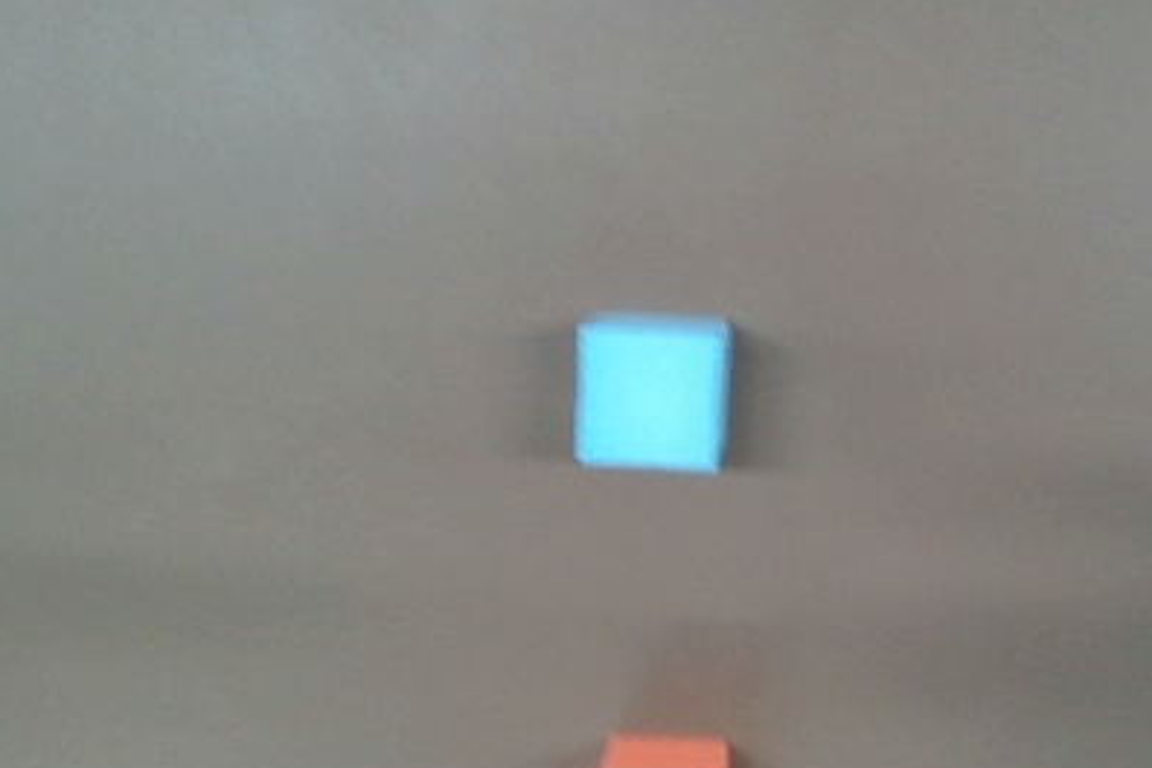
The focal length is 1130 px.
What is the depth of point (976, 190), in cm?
52.6
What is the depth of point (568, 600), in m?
0.57
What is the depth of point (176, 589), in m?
0.58
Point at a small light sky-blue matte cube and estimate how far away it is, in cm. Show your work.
Position in the image: (650, 370)
Opposite edges: (647, 466), (656, 315)
Size in pixels = √((656 - 647)² + (466 - 315)²) = 151 px
True size ≈ 6.6 cm
Depth = focal length × true size / size in pixels = 1130 × 6.6 / 151 = 49.4 cm
